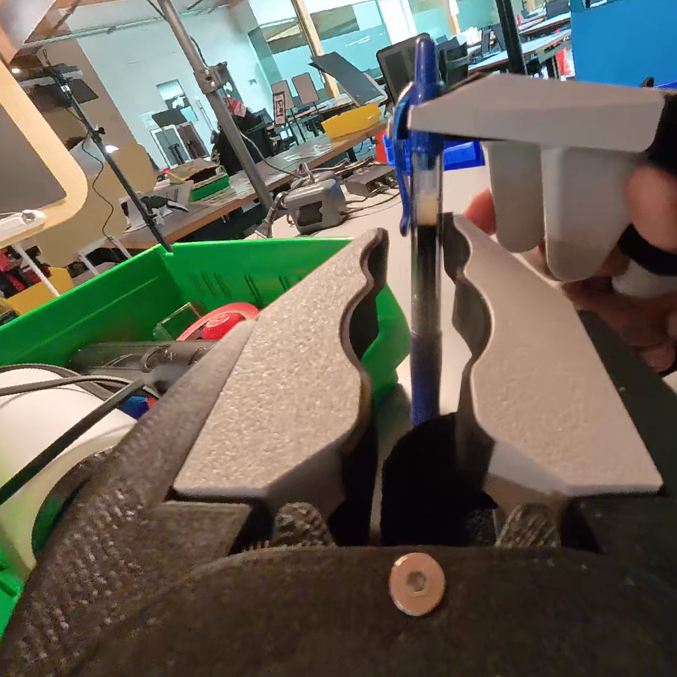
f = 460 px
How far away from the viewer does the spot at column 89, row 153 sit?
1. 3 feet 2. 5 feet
2
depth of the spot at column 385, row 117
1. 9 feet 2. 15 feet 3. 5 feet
1
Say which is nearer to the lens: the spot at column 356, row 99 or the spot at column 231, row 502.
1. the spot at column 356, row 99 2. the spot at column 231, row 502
2
